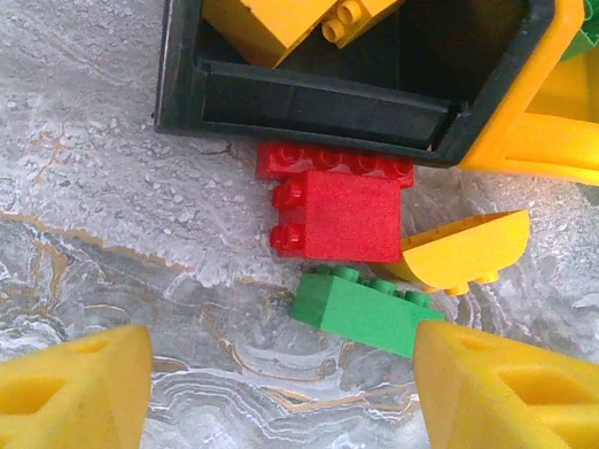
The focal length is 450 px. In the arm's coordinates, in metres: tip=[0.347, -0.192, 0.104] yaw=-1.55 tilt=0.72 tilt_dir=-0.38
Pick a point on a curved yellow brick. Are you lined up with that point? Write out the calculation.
Curved yellow brick: at (458, 253)
Spot straight below the gripper: (207, 313)
Offset right in the picture ~ 0.092 m
Offset up in the picture ~ 0.023 m
Picture right, in the arm's axes = (cos(yaw), sin(yaw)) = (cos(-1.55), sin(-1.55)) = (0.021, -1.000)
Picture up, in the arm's axes = (-sin(yaw), cos(yaw)) = (1.000, 0.021)
Move = offset right * picture right + offset up * picture up = 0.092 * (0.021, -1.000) + 0.023 * (1.000, 0.021) = (0.025, -0.092) m
New position = tip + move = (0.347, -0.192) + (0.025, -0.092) = (0.372, -0.284) m
Distance to move = sqrt(0.025**2 + (-0.092)**2) = 0.095 m
Lined up (within 0.02 m)? 0.095 >= 0.02, so no
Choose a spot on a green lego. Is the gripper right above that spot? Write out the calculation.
Green lego: at (362, 310)
Spot straight below the gripper: (207, 313)
Offset right in the picture ~ 0.050 m
Offset up in the picture ~ 0.002 m
Picture right, in the arm's axes = (cos(yaw), sin(yaw)) = (cos(-1.55), sin(-1.55)) = (0.021, -1.000)
Picture up, in the arm's axes = (-sin(yaw), cos(yaw)) = (1.000, 0.021)
Move = offset right * picture right + offset up * picture up = 0.050 * (0.021, -1.000) + 0.002 * (1.000, 0.021) = (0.003, -0.050) m
New position = tip + move = (0.347, -0.192) + (0.003, -0.050) = (0.350, -0.242) m
Distance to move = sqrt(0.003**2 + (-0.050)**2) = 0.050 m
Lined up (within 0.02 m)? 0.050 >= 0.02, so no
